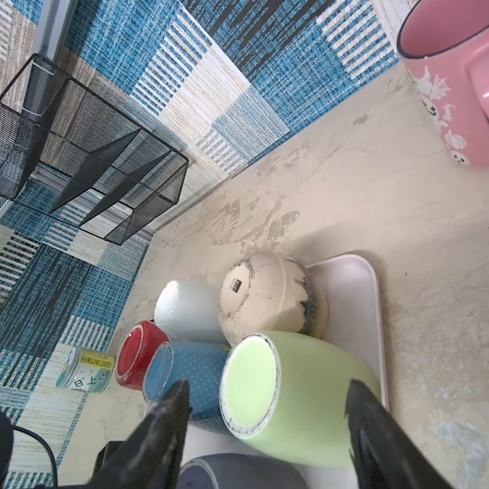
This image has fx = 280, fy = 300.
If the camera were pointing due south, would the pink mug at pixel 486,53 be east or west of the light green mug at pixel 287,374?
west

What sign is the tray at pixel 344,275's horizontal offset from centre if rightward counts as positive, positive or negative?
positive

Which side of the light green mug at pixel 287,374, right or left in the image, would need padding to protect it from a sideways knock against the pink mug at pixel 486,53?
right

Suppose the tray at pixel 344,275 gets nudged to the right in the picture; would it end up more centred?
no

